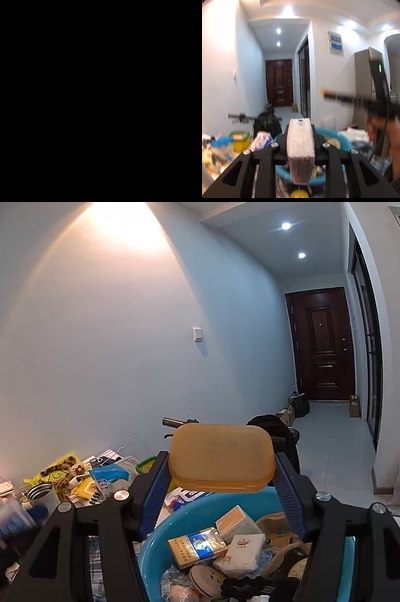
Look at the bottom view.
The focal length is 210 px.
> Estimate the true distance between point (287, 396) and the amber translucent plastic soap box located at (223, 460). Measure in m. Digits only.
3.38
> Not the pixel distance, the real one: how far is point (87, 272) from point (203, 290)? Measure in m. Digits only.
0.92
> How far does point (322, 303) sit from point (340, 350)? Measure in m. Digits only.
0.94
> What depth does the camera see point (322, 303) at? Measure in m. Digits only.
2.98
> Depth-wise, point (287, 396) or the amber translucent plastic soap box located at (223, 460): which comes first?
amber translucent plastic soap box located at (223, 460)
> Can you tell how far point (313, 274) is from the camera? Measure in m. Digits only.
2.85
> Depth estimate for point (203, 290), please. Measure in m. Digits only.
1.40
